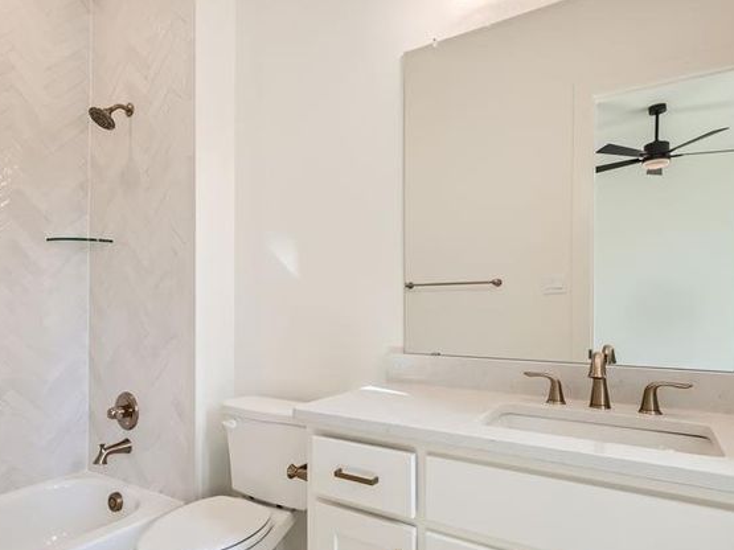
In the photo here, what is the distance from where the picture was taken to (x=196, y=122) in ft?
6.23

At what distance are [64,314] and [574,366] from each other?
209cm

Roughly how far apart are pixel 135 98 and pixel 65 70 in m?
0.42

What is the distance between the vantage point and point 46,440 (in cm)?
196

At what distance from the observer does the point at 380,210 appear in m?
1.77

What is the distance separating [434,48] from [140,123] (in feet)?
4.14

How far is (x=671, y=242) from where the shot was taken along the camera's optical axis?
4.55ft

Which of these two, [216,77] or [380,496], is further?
[216,77]

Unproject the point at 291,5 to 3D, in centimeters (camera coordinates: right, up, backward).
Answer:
(-32, 106, -198)

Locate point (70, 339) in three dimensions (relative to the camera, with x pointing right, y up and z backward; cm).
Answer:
(-141, -30, -209)

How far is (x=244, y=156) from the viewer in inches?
80.6

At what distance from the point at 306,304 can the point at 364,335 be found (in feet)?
0.90

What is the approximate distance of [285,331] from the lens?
1.91 m

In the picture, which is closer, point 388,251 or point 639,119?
point 639,119

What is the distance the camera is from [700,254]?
53.1 inches

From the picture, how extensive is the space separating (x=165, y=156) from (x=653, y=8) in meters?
1.68

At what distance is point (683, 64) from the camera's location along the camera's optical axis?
1.41 metres

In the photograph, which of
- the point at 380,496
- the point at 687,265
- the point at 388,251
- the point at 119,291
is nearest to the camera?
the point at 380,496

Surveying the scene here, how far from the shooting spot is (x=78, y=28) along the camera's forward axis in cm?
223

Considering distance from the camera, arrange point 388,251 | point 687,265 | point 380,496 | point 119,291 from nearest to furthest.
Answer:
point 380,496, point 687,265, point 388,251, point 119,291

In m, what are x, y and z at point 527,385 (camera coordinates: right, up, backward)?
(0.45, -0.33, -1.47)

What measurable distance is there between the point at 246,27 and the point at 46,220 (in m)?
1.23

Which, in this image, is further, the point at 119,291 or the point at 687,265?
the point at 119,291
